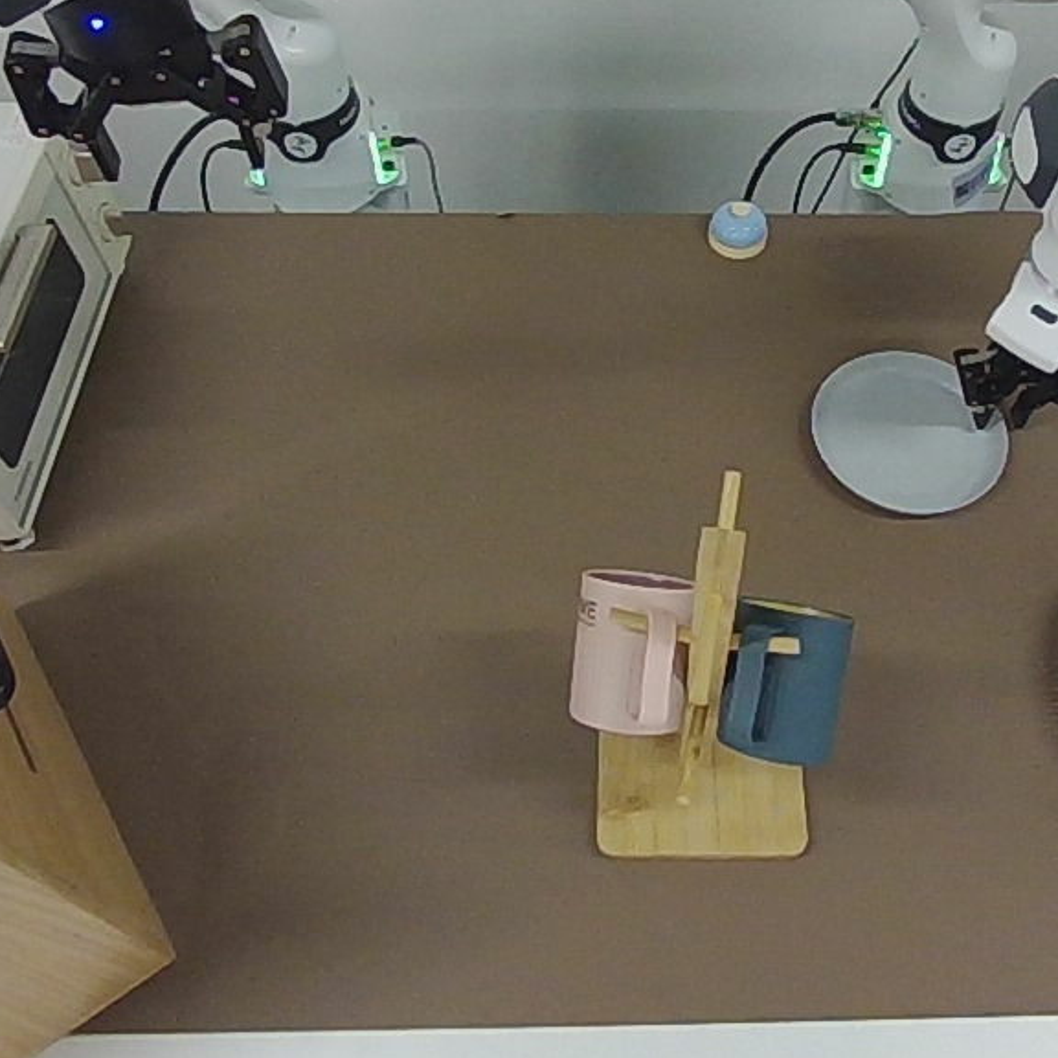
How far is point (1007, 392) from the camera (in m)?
1.02
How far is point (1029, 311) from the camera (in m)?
0.90
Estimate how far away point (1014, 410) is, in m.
1.09
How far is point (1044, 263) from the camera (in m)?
0.89
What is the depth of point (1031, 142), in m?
0.88
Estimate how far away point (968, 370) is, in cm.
100.1
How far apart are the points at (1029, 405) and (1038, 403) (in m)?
0.01
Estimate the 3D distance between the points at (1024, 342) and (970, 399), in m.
0.16
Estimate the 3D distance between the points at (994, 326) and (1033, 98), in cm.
18.3
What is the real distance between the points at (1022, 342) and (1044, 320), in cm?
2.5
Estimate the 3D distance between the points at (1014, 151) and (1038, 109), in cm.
4.9
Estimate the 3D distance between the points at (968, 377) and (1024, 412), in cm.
10.0
